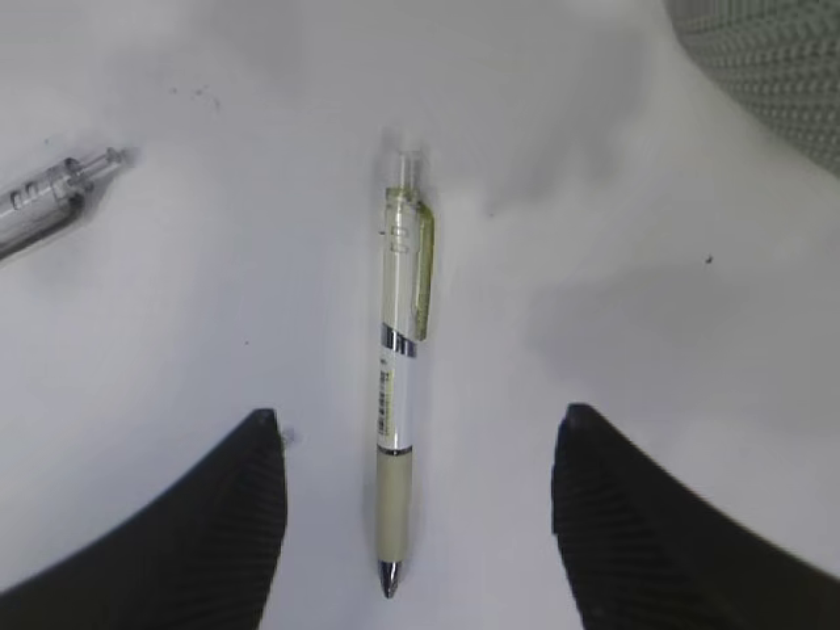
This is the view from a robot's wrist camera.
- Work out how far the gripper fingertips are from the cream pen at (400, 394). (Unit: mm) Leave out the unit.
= 88
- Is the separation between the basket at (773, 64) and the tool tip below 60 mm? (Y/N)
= N
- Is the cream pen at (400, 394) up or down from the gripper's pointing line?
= down
